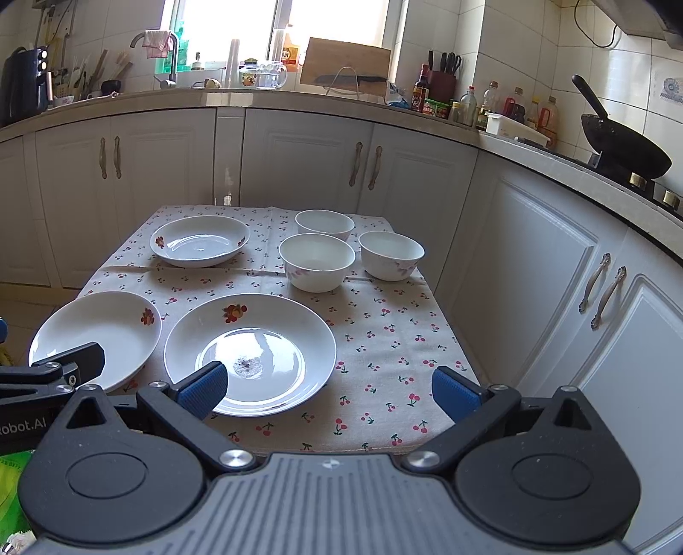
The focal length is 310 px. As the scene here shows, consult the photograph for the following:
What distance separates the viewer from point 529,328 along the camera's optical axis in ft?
2.316

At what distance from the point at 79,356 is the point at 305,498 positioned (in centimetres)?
13.8

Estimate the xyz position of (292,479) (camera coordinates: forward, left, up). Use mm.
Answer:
(52, 7, -35)

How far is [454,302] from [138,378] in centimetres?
104.6

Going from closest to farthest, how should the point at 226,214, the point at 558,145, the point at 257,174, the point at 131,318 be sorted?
1. the point at 131,318
2. the point at 226,214
3. the point at 257,174
4. the point at 558,145

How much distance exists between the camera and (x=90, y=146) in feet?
2.453

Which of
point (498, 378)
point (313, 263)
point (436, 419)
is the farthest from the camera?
point (498, 378)

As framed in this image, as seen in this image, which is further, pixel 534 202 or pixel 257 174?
pixel 257 174

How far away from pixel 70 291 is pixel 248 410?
1.305 metres

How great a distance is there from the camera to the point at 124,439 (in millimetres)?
54

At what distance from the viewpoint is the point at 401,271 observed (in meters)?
0.495

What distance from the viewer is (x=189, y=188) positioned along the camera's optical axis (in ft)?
2.971

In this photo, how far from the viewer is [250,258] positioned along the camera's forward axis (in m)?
0.536

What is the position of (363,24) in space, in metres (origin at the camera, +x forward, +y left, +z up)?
(1.098, -0.157, 1.268)

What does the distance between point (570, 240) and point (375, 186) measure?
61.3 centimetres

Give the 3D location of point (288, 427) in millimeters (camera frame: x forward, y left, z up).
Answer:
(278, 40, -126)

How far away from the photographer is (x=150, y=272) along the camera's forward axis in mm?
461

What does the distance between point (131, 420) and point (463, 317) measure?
3.591 feet

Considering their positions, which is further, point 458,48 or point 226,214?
point 458,48

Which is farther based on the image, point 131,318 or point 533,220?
point 533,220

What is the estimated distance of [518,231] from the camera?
2.488 ft

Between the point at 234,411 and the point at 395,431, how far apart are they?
0.154m

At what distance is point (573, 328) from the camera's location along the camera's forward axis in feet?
1.802
